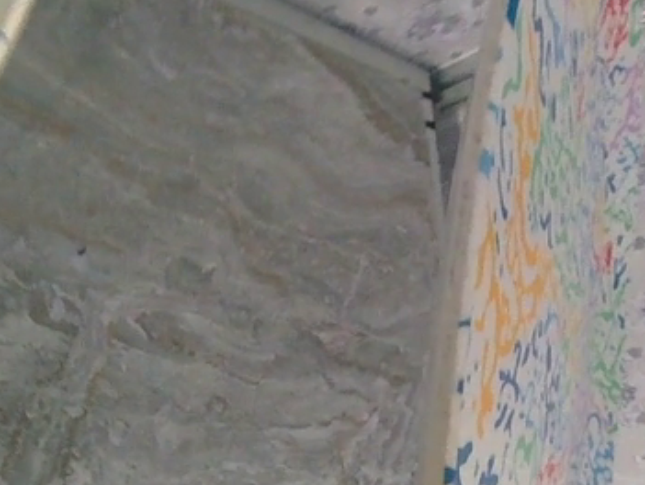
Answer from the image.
Question: Point (x=568, y=94): less than 30 cm from camera?
Answer: Yes.

Question: Point (x=173, y=252): less than 30 cm from camera?
Answer: No.

Question: Point (x=627, y=423): less than 40 cm from camera?
Answer: No.

Question: Point (x=410, y=46): less than 100 cm from camera?
Answer: Yes.

Question: Point (x=640, y=372): less than 30 cm from camera?
Answer: No.

Question: Point (x=294, y=118): less than 42 cm from camera?
Answer: No.

